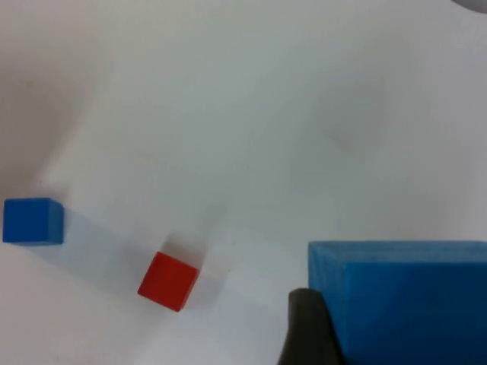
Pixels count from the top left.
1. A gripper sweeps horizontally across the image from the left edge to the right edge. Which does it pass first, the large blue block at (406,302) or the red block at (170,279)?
The red block.
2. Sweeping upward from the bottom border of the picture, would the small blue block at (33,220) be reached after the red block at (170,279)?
Yes.
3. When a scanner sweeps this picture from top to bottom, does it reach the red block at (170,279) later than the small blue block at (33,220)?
Yes.
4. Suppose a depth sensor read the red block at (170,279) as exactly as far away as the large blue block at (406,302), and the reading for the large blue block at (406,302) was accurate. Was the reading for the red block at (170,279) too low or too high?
Too low.
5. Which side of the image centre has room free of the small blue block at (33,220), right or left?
Right.
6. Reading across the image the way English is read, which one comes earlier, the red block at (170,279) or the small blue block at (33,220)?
The small blue block.
